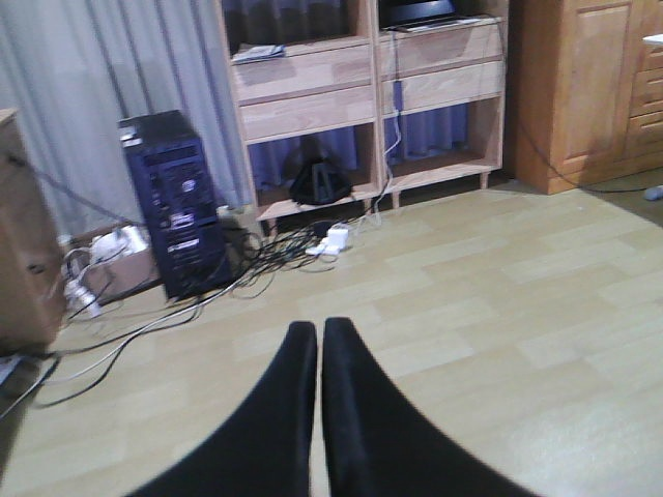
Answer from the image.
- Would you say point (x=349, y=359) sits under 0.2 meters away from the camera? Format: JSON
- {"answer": true}
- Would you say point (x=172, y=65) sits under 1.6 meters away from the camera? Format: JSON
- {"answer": false}
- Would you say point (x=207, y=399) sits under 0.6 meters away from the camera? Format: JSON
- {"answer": false}
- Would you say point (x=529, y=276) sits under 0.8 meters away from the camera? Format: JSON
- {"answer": false}
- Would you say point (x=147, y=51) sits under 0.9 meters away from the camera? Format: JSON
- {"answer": false}
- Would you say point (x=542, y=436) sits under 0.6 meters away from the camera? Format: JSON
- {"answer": false}
